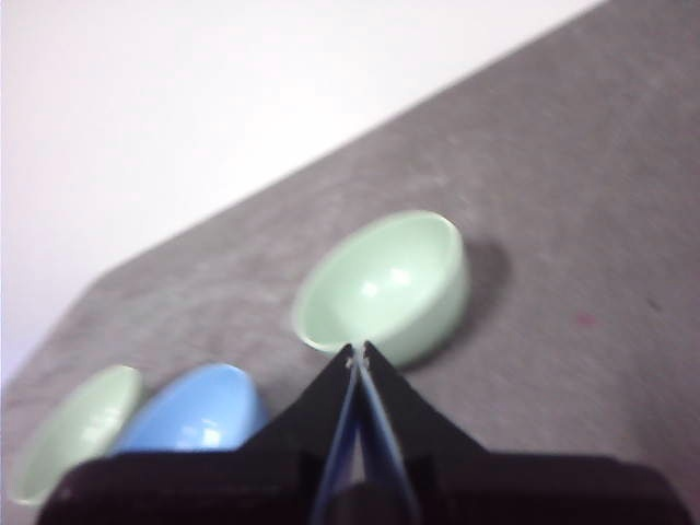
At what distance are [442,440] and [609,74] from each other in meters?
0.54

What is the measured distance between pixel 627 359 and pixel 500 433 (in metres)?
0.08

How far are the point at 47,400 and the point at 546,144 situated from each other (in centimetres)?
72.3

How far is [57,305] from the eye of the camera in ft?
3.59

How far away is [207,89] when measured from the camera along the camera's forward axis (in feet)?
2.58

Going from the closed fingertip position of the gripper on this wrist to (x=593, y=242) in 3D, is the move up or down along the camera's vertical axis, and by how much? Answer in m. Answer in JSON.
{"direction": "up", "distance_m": 0.039}

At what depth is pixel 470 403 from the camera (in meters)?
0.30

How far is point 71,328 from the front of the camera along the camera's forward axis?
2.983 ft

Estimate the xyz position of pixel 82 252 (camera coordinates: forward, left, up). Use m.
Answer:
(1.033, 0.575, 0.018)

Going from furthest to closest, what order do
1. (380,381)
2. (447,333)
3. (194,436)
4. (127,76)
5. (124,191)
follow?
(124,191)
(127,76)
(194,436)
(447,333)
(380,381)

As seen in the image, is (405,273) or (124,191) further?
(124,191)

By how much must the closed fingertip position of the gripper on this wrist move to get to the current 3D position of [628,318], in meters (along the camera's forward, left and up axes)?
(0.150, -0.154, -0.007)

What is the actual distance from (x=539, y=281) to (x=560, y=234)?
49 millimetres

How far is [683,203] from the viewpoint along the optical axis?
326 millimetres

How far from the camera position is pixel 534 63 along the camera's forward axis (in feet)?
2.10

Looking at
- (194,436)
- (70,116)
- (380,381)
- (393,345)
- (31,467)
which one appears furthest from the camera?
(70,116)

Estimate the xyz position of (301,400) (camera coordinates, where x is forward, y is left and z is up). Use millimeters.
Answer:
(97, 11, -28)

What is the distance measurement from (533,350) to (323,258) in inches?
11.74

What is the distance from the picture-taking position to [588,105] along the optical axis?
487 millimetres

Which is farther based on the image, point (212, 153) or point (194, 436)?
point (212, 153)

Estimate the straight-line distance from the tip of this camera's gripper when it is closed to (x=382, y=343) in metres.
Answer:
0.17

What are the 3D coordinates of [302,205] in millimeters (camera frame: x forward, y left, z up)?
(726, 83, 82)

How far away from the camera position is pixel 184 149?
2.824 feet

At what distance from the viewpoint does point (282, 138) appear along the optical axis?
825 mm

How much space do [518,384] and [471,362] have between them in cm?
3.9

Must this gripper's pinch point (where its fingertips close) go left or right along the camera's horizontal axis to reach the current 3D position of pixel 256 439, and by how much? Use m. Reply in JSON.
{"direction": "left", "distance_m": 0.017}

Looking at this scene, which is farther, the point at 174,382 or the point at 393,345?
the point at 174,382
